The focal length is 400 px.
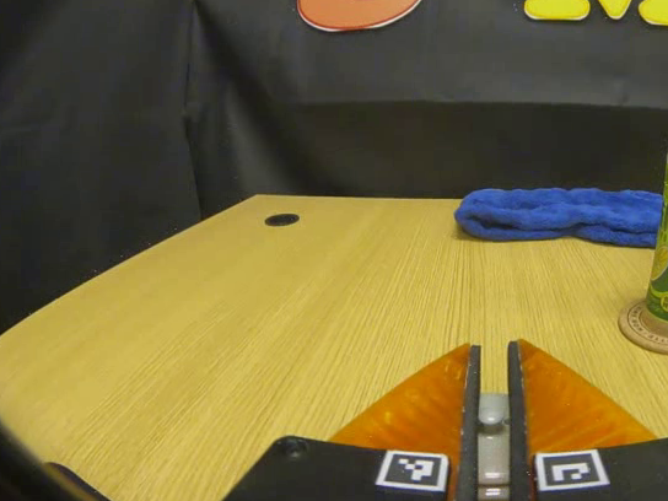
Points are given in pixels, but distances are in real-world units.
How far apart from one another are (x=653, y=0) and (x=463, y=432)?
0.695 m

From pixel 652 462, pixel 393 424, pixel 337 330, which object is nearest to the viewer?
pixel 652 462

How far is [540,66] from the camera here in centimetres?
46.7

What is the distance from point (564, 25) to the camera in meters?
0.426

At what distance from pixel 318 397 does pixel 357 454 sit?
0.532 ft

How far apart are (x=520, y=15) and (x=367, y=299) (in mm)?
530

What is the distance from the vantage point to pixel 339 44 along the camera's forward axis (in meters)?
0.613

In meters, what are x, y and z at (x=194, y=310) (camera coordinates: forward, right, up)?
(0.354, -0.136, -0.066)

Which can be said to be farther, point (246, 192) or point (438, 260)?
point (246, 192)

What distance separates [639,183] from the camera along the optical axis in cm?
46.1

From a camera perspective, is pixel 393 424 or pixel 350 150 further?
pixel 350 150

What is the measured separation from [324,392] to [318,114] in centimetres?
56.5

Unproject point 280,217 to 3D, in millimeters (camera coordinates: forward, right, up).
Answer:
(610, -85, 54)

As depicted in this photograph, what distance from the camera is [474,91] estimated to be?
0.528m

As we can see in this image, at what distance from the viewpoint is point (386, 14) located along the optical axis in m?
0.558

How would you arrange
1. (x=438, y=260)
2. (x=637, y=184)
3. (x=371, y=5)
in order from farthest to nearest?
(x=371, y=5) > (x=637, y=184) > (x=438, y=260)

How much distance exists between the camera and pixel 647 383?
6.83 inches

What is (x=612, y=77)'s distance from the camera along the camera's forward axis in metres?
0.417

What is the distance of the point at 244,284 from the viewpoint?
399mm

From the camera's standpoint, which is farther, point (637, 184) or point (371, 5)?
point (371, 5)

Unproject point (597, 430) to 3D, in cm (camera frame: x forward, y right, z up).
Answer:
(7.6, 6.0, -5.8)

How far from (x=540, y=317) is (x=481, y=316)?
4.7 cm
